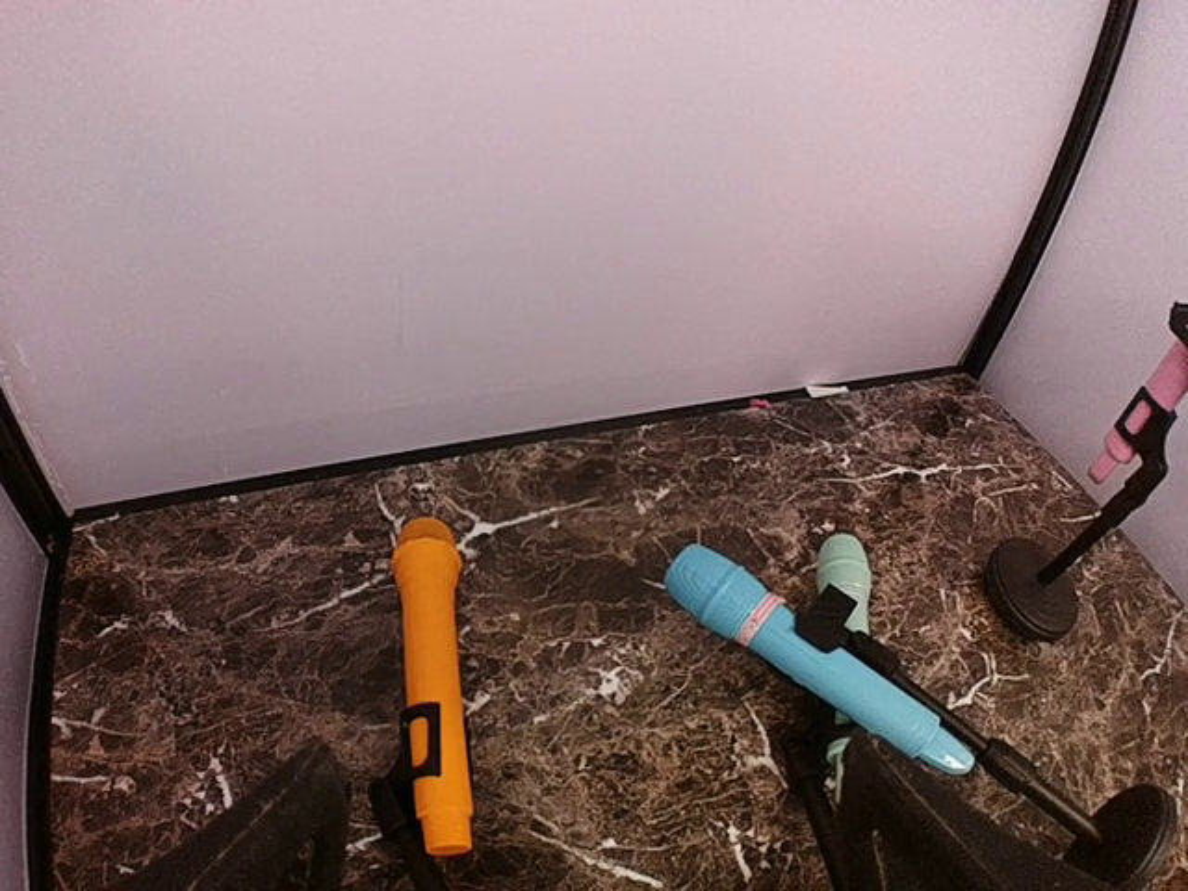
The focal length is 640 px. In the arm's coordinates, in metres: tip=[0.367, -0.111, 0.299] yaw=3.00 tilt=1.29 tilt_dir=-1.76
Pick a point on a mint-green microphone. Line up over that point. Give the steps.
Mint-green microphone: at (843, 567)
Going straight down, the gripper lands: below the image
Error right in the image: about 0.238 m
Error up in the image: about 0.258 m
Image right, in the arm's axes = (cos(yaw), sin(yaw)) = (cos(3.00), sin(3.00)) = (-0.990, 0.141)
Image up, in the arm's axes = (-sin(yaw), cos(yaw)) = (-0.141, -0.990)
Move = error right * image right + error up * image up = 0.238 * (-0.990, 0.141) + 0.258 * (-0.141, -0.990) = (-0.272, -0.222) m
Goal = tip + move = (0.367, -0.111) + (-0.272, -0.222) = (0.095, -0.333) m
Length of the move = sqrt((-0.272)^2 + (-0.222)^2) = 0.351 m
Lined up before moving (within 0.02 m)? 0.351 >= 0.02, so no
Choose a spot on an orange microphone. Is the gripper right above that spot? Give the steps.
Orange microphone: at (427, 565)
Going straight down, the gripper lands: below the image
Error right in the image: about -0.072 m
Error up in the image: about 0.226 m
Image right, in the arm's axes = (cos(yaw), sin(yaw)) = (cos(3.00), sin(3.00)) = (-0.990, 0.141)
Image up, in the arm's axes = (-sin(yaw), cos(yaw)) = (-0.141, -0.990)
Move = error right * image right + error up * image up = -0.072 * (-0.990, 0.141) + 0.226 * (-0.141, -0.990) = (0.039, -0.234) m
Goal = tip + move = (0.367, -0.111) + (0.039, -0.234) = (0.406, -0.345) m
Length of the move = sqrt(0.039^2 + (-0.234)^2) = 0.237 m
Lined up (within 0.02 m)? 0.237 >= 0.02, so no
